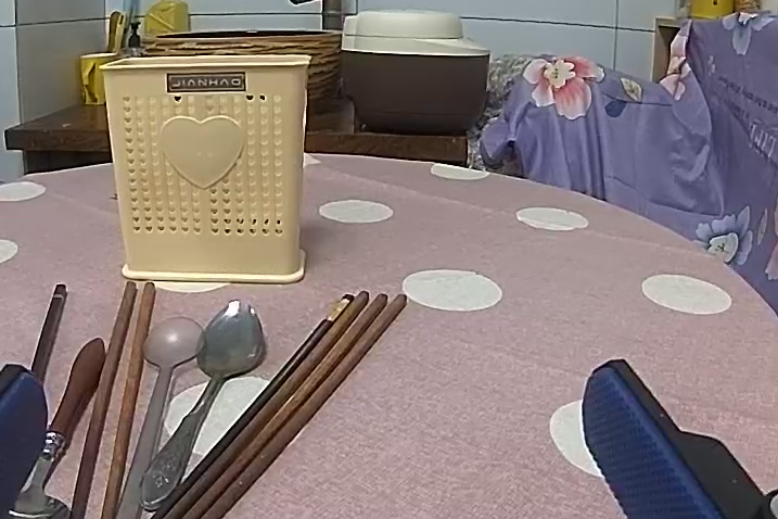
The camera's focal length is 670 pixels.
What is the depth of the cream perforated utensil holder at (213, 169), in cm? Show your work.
Actual span ~ 13.0 cm
Edge pixels: (115, 168), (302, 168)
Span in pixels = 302 - 115 = 187 px
Distance = focal length * actual span / span in pixels = 670 * 13.0 / 187 = 46.6 cm
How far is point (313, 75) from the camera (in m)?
1.124
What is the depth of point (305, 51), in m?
1.093
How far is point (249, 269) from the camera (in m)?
0.470
